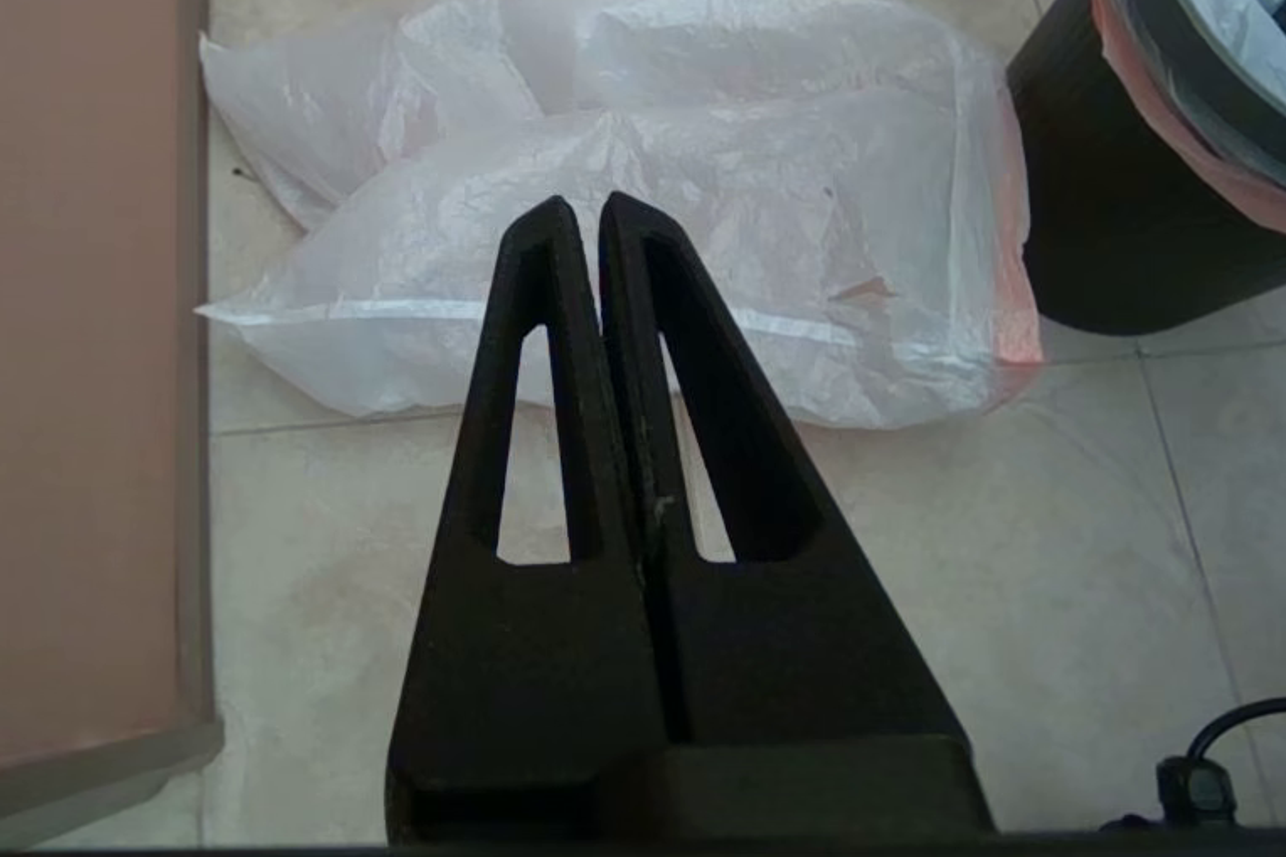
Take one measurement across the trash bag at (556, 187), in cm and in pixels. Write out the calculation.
Real size: about 45.4 cm
Edge pixels: (267, 181), (1024, 199)
Apparent size = sqrt((1024 - 267)^2 + (199 - 181)^2) = 757 px
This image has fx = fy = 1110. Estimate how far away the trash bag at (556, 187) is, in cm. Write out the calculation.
Distance = focal length * real size / apparent size = 1110 * 45.4 / 757 = 66.6 cm
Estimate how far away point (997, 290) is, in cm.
58.3
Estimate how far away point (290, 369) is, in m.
0.617
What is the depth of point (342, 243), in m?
0.619
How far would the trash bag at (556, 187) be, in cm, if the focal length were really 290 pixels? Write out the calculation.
Distance = focal length * real size / apparent size = 290 * 45.4 / 757 = 17.4 cm
